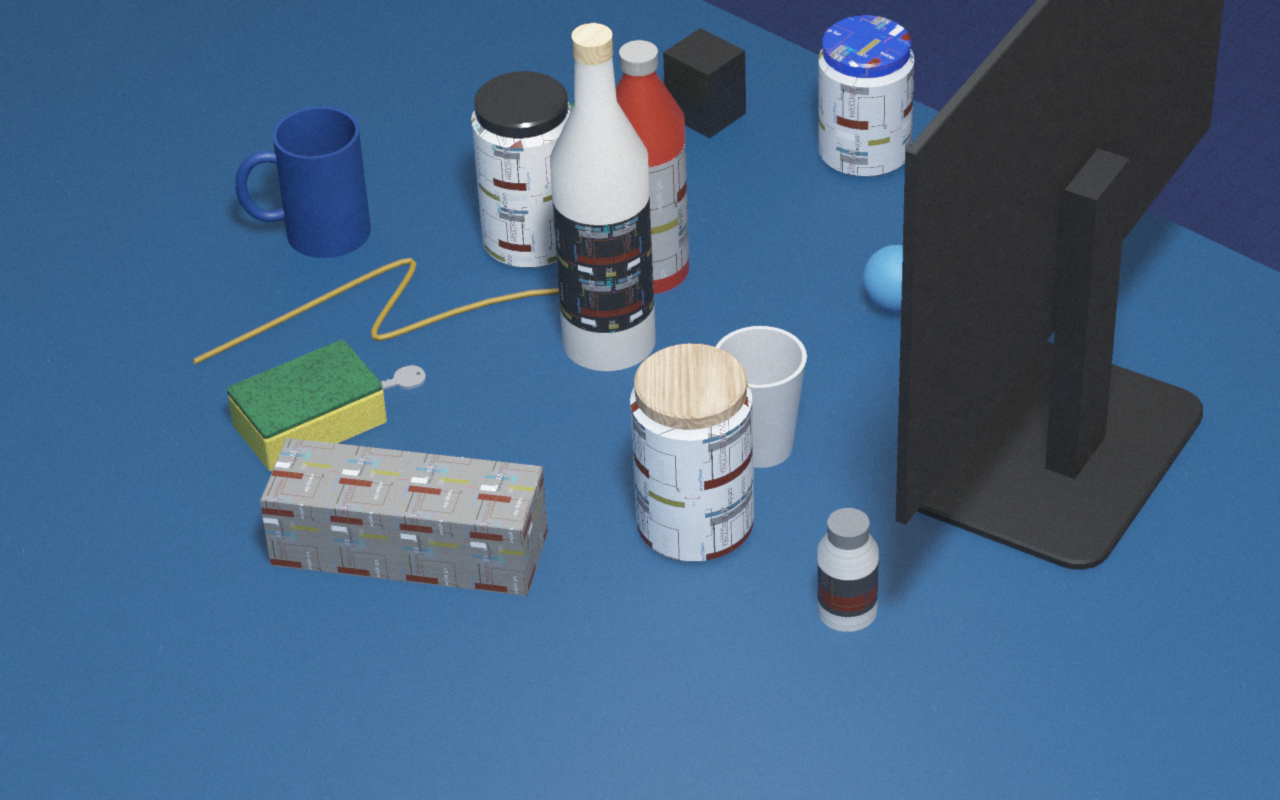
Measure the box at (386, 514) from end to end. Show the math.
Actual span ≈ 21.4 cm
Opposite edges: (261, 500), (547, 532)
Span in pixels = √((547 − 261)² + (532 − 500)²) = 288 px
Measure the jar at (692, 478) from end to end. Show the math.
Actual span ≈ 16.4 cm
Opposite edges: (688, 344), (696, 560)
Span in pixels = √((696 − 688)² + (560 − 344)²) = 216 px
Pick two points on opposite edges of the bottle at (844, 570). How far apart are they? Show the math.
Actual span ≈ 4.3 cm
Opposite edges: (817, 570), (877, 570)
Span in pixels = 877 − 817 = 60 px
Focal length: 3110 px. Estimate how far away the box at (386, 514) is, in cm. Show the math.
Depth = focal length × actual span / span in pixels = 3110 × 21.4 / 288 = 231.1 cm
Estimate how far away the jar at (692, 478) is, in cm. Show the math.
Depth = focal length × actual span / span in pixels = 3110 × 16.4 / 216 = 236.1 cm
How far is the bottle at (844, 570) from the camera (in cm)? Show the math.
Depth = focal length × actual span / span in pixels = 3110 × 4.3 / 60 = 222.9 cm
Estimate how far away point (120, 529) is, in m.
2.378
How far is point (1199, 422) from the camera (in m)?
2.417
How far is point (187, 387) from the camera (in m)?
2.499
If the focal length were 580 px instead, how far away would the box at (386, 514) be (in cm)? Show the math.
Depth = focal length × actual span / span in pixels = 580 × 21.4 / 288 = 43.1 cm
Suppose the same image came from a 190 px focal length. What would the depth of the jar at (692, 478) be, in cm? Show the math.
Depth = focal length × actual span / span in pixels = 190 × 16.4 / 216 = 14.4 cm
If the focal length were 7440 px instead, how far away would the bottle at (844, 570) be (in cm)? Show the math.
Depth = focal length × actual span / span in pixels = 7440 × 4.3 / 60 = 533.2 cm
